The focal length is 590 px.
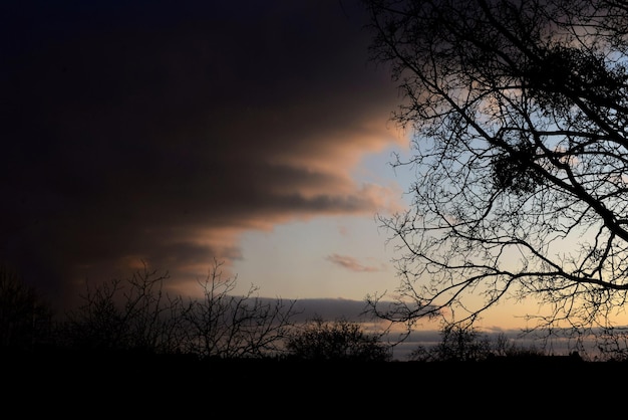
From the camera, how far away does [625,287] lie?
9.15 metres

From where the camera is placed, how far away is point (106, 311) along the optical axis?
10195 mm

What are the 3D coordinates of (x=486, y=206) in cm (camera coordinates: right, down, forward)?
(289, -6, 985)

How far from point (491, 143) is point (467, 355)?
11.2ft

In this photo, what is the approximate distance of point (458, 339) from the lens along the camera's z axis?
10156mm

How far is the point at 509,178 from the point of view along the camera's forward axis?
9422 millimetres

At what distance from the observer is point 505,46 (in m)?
9.28

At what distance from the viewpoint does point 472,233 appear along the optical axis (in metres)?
10.0

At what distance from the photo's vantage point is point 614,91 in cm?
863

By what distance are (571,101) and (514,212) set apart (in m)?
1.95

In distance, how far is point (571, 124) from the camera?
933cm

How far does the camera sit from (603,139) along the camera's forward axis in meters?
9.05

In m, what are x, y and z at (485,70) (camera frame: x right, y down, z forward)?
(2.74, -2.22, 9.38)

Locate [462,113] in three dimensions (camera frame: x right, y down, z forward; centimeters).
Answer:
(247, -161, 971)

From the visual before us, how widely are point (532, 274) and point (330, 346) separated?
1655cm

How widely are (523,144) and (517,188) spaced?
0.72 meters
